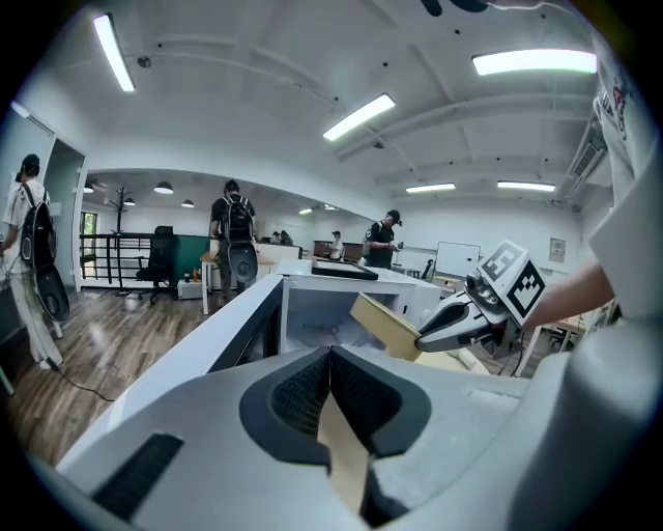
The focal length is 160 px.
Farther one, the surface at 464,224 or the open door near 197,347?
the surface at 464,224
